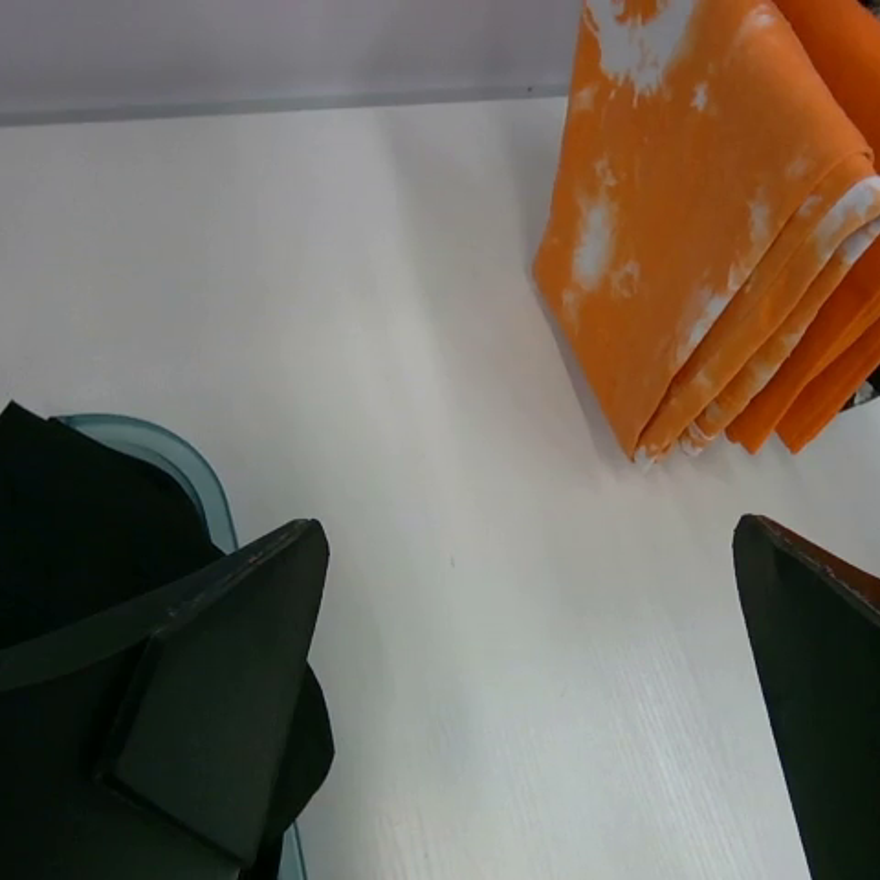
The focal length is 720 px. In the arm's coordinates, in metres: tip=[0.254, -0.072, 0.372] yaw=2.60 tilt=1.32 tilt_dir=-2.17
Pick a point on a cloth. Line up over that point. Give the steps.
Cloth: at (719, 191)
Going straight down, the gripper lands at: (414, 698)
Error right in the picture ~ 0.131 m
Error up in the picture ~ 0.239 m
Picture right, in the arm's axes = (cos(yaw), sin(yaw)) = (cos(2.60), sin(2.60)) = (-0.857, 0.516)
Picture up, in the arm's axes = (-sin(yaw), cos(yaw)) = (-0.516, -0.857)
Move = error right * picture right + error up * picture up = 0.131 * (-0.857, 0.516) + 0.239 * (-0.516, -0.857) = (-0.236, -0.137) m
New position = tip + move = (0.254, -0.072) + (-0.236, -0.137) = (0.018, -0.209) m
Length of the move = sqrt((-0.236)**2 + (-0.137)**2) = 0.273 m
Lined up already (within 0.02 m)? 0.273 >= 0.02, so no
